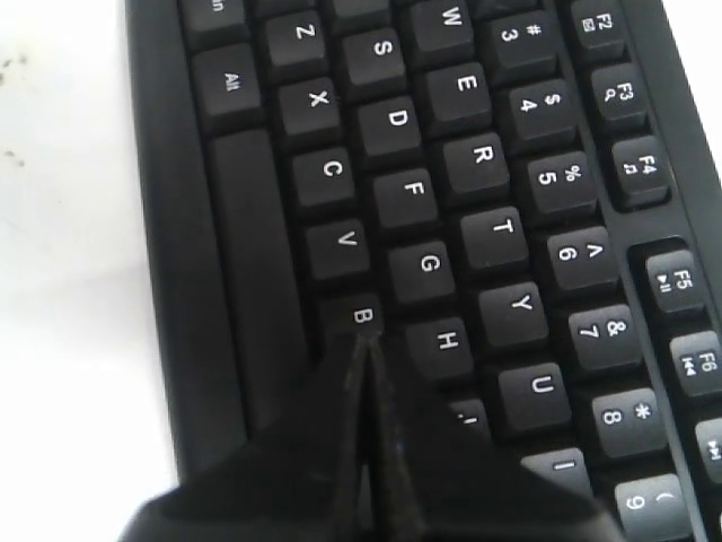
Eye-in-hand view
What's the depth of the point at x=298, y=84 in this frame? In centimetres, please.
roughly 14.4 centimetres
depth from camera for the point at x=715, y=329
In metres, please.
roughly 0.131 metres
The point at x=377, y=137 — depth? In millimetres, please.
roughly 141 millimetres
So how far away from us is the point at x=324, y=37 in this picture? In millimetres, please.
roughly 146 millimetres
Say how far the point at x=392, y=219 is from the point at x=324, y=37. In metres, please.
roughly 0.052 metres
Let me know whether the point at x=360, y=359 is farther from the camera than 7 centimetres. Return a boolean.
true
